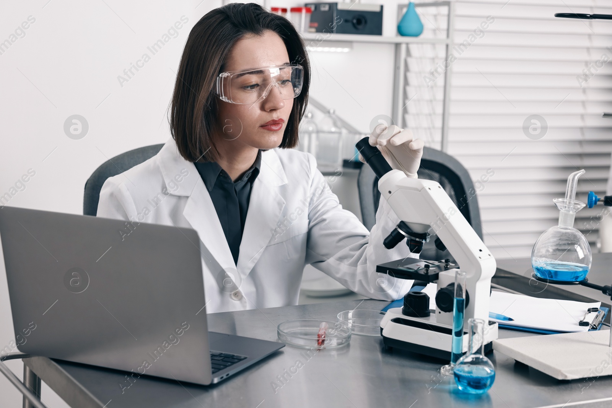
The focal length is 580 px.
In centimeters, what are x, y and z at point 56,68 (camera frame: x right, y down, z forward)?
(-105, -57, 244)

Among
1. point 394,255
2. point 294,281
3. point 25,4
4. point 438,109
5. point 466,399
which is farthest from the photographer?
point 438,109

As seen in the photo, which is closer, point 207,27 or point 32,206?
point 207,27

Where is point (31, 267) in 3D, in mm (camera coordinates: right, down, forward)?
(-446, 102, 936)

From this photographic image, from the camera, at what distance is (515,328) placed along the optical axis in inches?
45.3

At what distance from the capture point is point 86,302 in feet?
2.95

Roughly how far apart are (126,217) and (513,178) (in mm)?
2788

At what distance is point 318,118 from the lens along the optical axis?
10.5ft

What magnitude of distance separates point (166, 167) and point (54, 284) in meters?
0.66

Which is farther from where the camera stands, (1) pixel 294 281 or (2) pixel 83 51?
(2) pixel 83 51

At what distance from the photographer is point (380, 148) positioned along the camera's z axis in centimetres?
119

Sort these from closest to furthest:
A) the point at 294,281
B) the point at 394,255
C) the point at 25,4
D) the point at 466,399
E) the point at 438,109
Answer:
the point at 466,399, the point at 394,255, the point at 294,281, the point at 25,4, the point at 438,109

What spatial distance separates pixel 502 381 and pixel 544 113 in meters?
3.11

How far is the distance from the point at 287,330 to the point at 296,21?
7.15 ft

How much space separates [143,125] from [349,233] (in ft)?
4.81

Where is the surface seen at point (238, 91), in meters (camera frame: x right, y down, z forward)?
(-0.16, -0.28, 1.42)

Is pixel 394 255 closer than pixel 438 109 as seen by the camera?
Yes

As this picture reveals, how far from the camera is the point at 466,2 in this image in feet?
11.0

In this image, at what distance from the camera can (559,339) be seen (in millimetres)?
1030

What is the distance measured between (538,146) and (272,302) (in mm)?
2686

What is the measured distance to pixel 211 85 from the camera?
1.46m

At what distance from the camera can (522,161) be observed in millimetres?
3635

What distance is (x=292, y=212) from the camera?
5.41 feet
